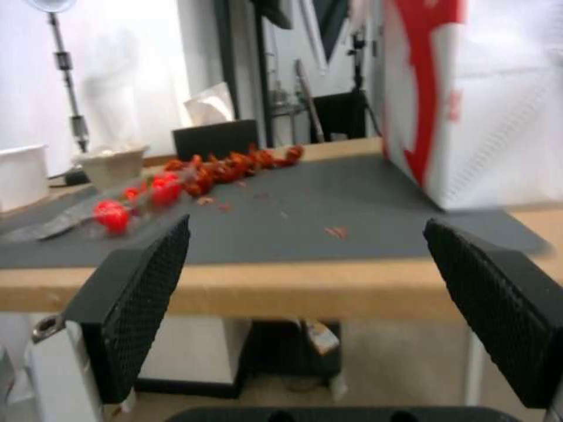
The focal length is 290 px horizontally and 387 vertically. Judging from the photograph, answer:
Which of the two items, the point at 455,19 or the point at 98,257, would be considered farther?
the point at 98,257

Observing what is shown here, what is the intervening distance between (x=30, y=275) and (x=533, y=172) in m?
0.505

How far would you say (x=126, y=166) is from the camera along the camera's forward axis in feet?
1.886

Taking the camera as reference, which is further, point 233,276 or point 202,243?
point 202,243

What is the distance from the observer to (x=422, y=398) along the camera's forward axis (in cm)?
105.5

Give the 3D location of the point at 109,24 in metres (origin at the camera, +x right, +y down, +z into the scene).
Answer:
(-0.549, -0.447, 0.899)

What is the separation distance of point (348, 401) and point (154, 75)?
3.566 ft

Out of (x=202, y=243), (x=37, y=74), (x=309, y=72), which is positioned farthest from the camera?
(x=309, y=72)

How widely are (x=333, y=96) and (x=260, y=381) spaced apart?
213.6 centimetres

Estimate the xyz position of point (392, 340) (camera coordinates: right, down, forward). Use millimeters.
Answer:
(505, 442, 1310)

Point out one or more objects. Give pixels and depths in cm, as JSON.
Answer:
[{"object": "takeout bag", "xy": [468, 99], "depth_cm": 25.8}]

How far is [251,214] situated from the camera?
36.5 centimetres

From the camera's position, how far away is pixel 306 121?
2668 mm

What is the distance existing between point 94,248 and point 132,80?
0.731 metres

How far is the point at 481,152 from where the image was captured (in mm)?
265

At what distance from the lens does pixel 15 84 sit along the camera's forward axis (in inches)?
39.71

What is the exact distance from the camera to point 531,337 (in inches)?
2.79

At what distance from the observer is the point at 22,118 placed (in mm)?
1035
